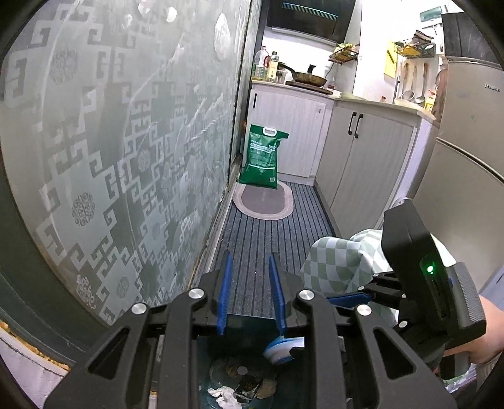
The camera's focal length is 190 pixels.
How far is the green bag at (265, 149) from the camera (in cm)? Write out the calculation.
Real span ≈ 41.2 cm
Edges: (257, 185), (270, 128)
Span in the image = √((270 − 257)² + (185 − 128)²) = 58 px
Distance = focal length × real span / span in the image = 190 × 41.2 / 58 = 135.0 cm
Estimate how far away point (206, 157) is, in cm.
50.4
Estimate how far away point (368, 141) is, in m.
0.70
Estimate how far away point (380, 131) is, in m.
0.60
